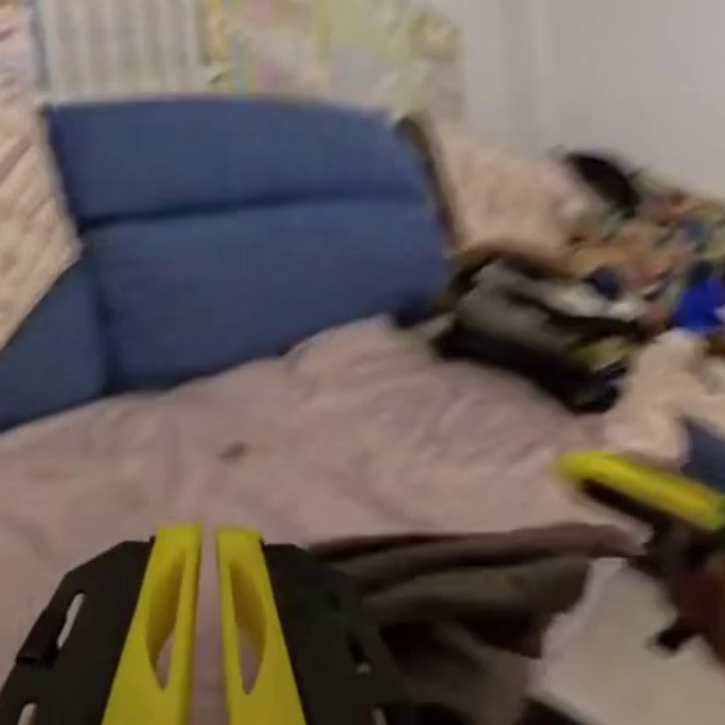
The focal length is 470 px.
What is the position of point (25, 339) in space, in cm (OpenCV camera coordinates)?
(-90.1, -12.8, 109.0)

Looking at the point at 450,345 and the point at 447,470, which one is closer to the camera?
the point at 447,470

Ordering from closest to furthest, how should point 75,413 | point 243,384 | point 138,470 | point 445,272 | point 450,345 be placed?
1. point 138,470
2. point 75,413
3. point 243,384
4. point 450,345
5. point 445,272

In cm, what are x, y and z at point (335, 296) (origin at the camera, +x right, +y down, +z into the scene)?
(-9.5, -25.7, 186.8)

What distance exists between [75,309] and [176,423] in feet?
1.580

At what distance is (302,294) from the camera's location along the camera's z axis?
1.755 meters

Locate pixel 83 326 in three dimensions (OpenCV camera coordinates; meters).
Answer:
(-0.818, -0.159, 1.273)

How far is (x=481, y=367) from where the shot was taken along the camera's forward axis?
183.4 cm

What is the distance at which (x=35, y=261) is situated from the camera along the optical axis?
1118 millimetres

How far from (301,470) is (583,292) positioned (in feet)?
3.691

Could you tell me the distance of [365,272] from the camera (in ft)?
6.523

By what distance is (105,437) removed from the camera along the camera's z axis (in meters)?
1.125

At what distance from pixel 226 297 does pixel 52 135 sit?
79.3 centimetres

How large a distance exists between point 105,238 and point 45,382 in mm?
493

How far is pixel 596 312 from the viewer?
60.78 inches

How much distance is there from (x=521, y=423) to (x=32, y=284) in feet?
4.939

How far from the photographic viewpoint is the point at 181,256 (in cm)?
144.8

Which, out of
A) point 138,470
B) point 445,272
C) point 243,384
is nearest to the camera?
point 138,470

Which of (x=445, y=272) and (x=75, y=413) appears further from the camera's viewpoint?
(x=445, y=272)

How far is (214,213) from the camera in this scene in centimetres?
160.2

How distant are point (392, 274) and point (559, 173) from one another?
2502 mm

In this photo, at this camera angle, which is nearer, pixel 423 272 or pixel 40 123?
pixel 40 123

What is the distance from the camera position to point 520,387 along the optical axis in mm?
1707
